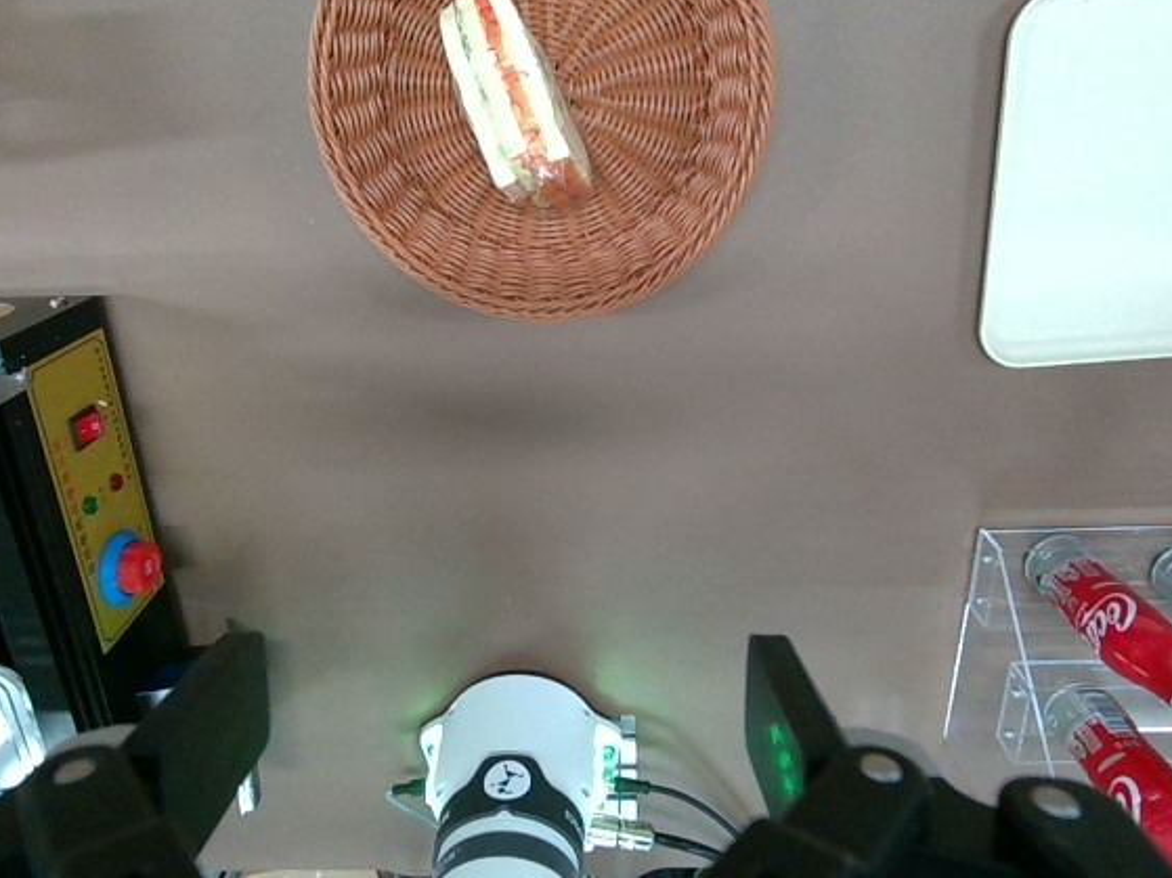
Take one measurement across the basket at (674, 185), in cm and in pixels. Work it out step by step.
Actual size ≈ 29.3 cm
Edges: (309, 96), (772, 96)
Size in the image = 772 − 309 = 463 px
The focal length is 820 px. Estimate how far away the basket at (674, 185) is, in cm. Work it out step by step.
Depth = focal length × actual size / size in the image = 820 × 29.3 / 463 = 51.9 cm
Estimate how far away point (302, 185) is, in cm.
58.8
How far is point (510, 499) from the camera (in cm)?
67.8
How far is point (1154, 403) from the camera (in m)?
0.63
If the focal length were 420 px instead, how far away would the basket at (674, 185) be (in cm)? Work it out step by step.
Depth = focal length × actual size / size in the image = 420 × 29.3 / 463 = 26.6 cm
